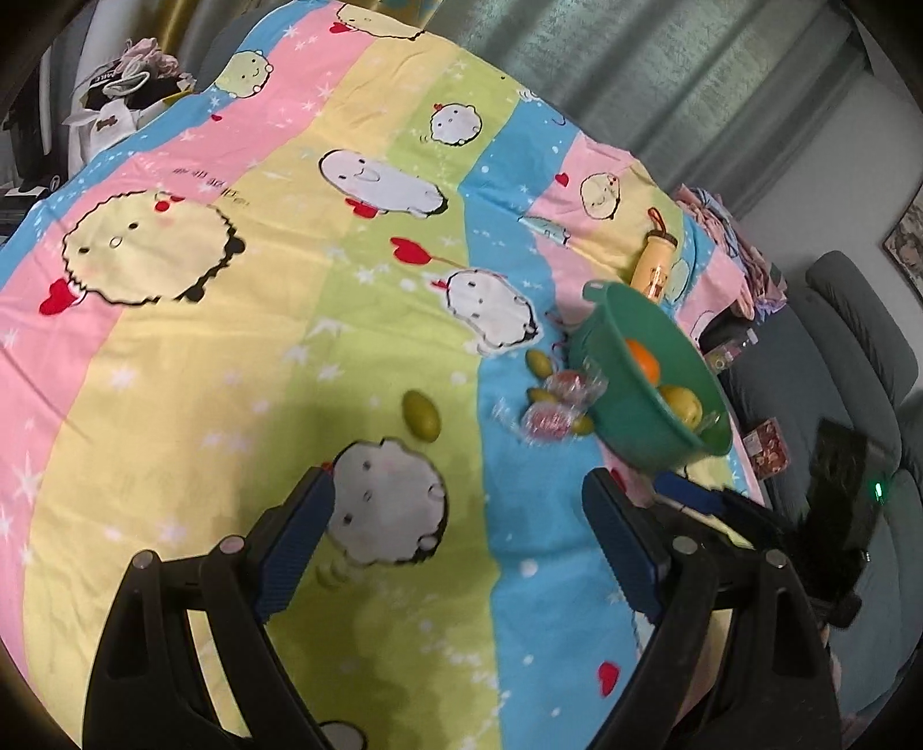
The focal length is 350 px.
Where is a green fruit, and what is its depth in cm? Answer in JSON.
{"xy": [421, 415], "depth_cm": 19.8}
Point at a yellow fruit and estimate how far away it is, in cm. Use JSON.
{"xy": [681, 399], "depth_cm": 32.7}
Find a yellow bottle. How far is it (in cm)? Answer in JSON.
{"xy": [652, 272], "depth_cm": 56.5}
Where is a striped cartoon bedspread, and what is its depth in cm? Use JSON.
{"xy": [367, 217], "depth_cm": 30.7}
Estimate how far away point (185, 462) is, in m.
0.123
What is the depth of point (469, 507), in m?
0.191
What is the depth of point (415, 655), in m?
0.123
